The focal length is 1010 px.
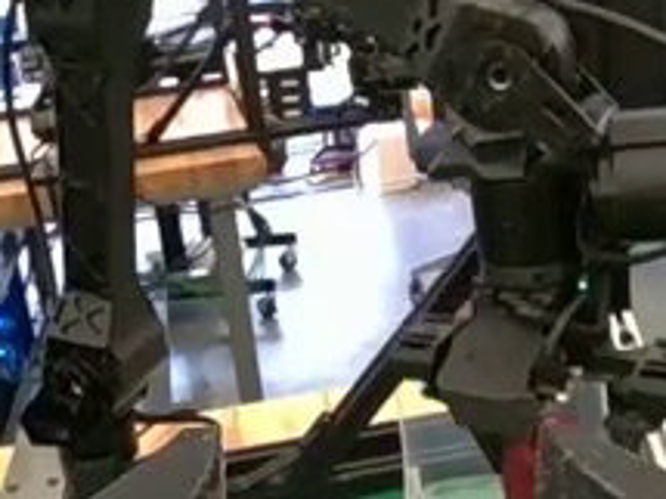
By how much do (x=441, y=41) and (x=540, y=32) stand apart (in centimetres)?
4.9

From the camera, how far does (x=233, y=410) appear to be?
33.69 inches

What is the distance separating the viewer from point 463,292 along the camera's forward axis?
69.6 cm

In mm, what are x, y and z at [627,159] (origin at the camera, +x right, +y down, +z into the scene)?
(146, -44, 508)

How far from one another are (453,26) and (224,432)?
1.412ft

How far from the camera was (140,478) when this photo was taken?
0.088 m

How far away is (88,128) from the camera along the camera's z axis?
1.991ft

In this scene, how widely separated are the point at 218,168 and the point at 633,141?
158.5cm

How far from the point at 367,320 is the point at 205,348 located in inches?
23.34

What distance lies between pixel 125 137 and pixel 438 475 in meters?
0.319

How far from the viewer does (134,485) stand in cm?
8.7

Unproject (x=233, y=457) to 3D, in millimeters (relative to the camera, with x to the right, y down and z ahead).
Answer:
(-76, 158, 752)

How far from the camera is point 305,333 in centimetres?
327.8

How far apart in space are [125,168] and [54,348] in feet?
0.440

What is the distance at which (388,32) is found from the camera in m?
0.528

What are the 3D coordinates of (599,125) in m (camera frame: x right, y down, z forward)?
(0.132, -0.061, 0.510)

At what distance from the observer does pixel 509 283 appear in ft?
1.789

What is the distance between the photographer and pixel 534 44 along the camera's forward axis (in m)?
0.496
